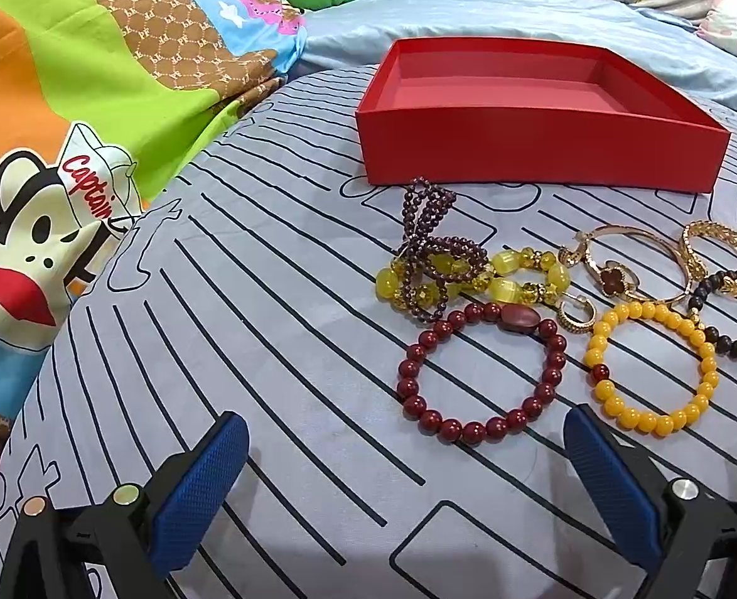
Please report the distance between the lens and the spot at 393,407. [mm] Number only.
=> 135
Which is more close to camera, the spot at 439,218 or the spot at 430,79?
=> spot at 439,218
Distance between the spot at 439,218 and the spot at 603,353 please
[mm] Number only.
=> 90
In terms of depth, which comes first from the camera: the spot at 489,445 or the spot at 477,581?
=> spot at 477,581
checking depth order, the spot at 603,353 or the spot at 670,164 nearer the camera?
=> spot at 603,353
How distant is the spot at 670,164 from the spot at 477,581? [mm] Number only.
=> 247
